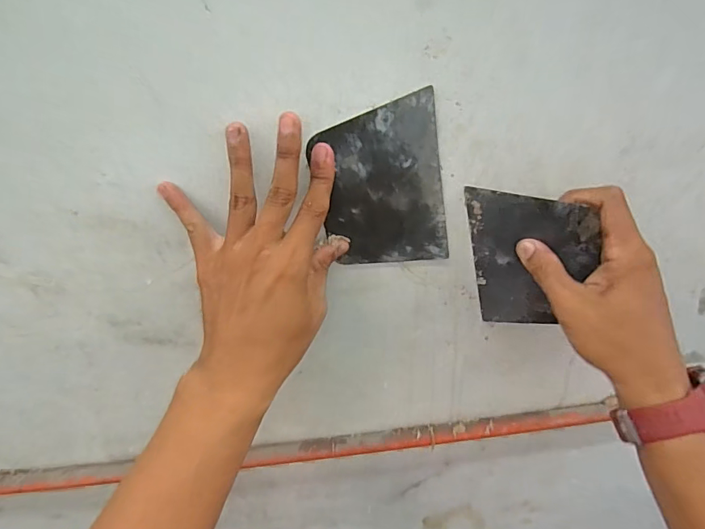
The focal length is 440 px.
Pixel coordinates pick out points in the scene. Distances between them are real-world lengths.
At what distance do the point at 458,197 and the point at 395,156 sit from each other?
0.214ft

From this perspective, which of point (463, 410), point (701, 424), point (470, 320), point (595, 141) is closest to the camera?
point (701, 424)

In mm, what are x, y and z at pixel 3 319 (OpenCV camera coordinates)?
(-303, 47, 383)

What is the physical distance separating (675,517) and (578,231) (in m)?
0.199

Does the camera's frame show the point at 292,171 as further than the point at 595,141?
No

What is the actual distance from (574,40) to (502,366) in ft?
1.031

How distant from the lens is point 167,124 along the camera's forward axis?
310 millimetres

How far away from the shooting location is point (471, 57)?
30.3 cm

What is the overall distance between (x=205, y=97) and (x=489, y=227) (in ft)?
0.782

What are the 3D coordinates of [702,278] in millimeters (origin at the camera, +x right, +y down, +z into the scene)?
(348, 14, 439)

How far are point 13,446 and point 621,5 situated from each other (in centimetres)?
68.7

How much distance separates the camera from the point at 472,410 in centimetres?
50.9

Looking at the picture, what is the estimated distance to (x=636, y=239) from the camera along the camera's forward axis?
301 mm

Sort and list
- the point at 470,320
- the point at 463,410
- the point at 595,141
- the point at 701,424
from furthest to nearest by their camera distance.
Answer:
the point at 463,410 > the point at 470,320 > the point at 595,141 > the point at 701,424

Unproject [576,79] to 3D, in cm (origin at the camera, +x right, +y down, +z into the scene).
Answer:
(16.2, -13.3, 31.8)

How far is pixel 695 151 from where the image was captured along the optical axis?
36.1 cm

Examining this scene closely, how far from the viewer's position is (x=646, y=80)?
0.325m

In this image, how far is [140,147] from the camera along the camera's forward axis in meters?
0.316

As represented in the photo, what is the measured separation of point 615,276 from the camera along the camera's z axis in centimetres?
30.6

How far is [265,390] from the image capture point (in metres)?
0.305

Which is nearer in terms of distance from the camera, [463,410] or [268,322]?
[268,322]

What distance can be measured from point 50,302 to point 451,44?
38.6 cm

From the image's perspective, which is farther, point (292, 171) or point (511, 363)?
point (511, 363)
